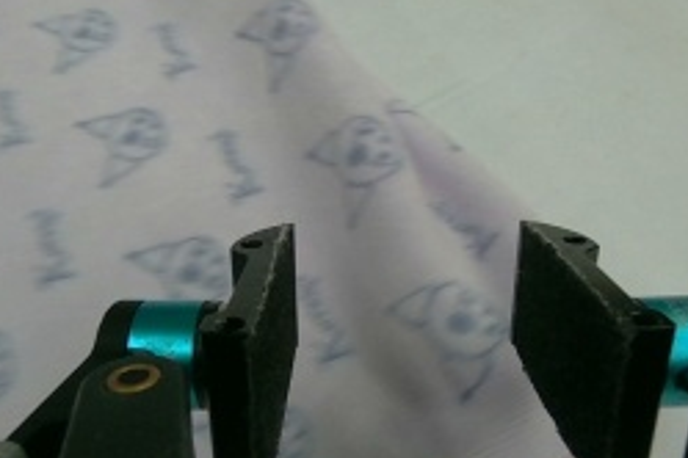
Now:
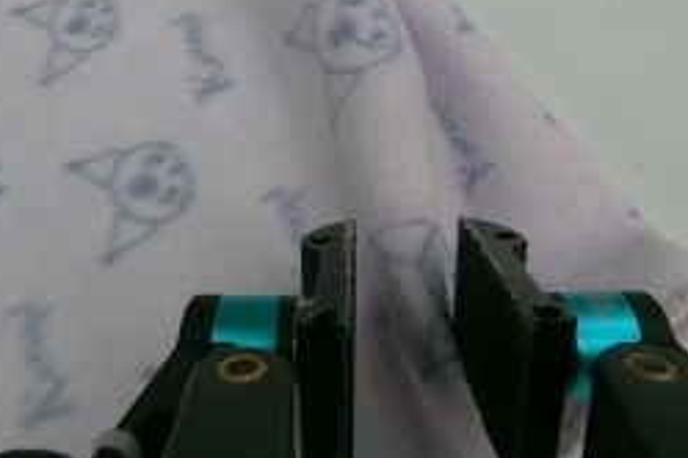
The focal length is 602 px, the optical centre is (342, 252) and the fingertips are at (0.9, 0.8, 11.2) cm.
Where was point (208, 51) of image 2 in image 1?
[241, 162]
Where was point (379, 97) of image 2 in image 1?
[389, 203]
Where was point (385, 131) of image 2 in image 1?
[395, 227]
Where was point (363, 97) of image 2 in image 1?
[377, 205]
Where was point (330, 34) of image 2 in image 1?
[348, 156]
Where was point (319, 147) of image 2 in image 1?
[338, 242]
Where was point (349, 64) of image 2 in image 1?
[364, 179]
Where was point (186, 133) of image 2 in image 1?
[222, 230]
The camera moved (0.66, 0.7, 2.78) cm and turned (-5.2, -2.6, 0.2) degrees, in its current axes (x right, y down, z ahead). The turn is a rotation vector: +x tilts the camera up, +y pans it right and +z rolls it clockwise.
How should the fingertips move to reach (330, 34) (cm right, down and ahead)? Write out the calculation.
In image 1: (348, 156)
Lens distortion: small
Without the rotation = (348, 156) rotated by (5.2, 2.6, -0.2) degrees = (375, 99)
Parallax in y = 99 - 34 = 65 px
Pixels from centre = 99 - 252 = -153 px
Depth = (focal length * move down - pixels from centre * move ahead) / parallax = (602 * 0.7 - (-153) * 2.78) / 65 = (421.4 - (-425.34)) / 65 = 846.74 / 65 = 13.0 cm
Right of the camera = (x - centre x) * depth / focal length = (330 - 342) * 13.0 / 602 = -0.3 cm
Down from the camera = (y - centre y) * depth / focal length = (34 - 252) * 13.0 / 602 = -4.7 cm
Offset = (right, down, depth) - fingertips = (-0.3, -4.7, 13.0) - (0.9, 0.8, 11.2) = (-1.2, -5.5, 1.8) cm
Would closing now pinch that exact spot? no
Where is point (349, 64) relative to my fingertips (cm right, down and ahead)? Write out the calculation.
In image 1: (364, 179)
Lens distortion: small
Without the rotation = (364, 179) rotated by (5.2, 2.6, -0.2) degrees = (392, 122)
Parallax in y = 122 - 64 = 58 px
Pixels from centre = 122 - 252 = -130 px
Depth = (focal length * move down - pixels from centre * move ahead) / parallax = (602 * 0.7 - (-130) * 2.78) / 58 = (421.4 - (-361.4)) / 58 = 782.8 / 58 = 13.5 cm
Right of the camera = (x - centre x) * depth / focal length = (349 - 342) * 13.5 / 602 = 0.2 cm
Down from the camera = (y - centre y) * depth / focal length = (64 - 252) * 13.5 / 602 = -4.2 cm
Offset = (right, down, depth) - fingertips = (0.2, -4.2, 13.5) - (0.9, 0.8, 11.2) = (-0.7, -5.0, 2.3) cm
Would closing now pinch that exact spot? no
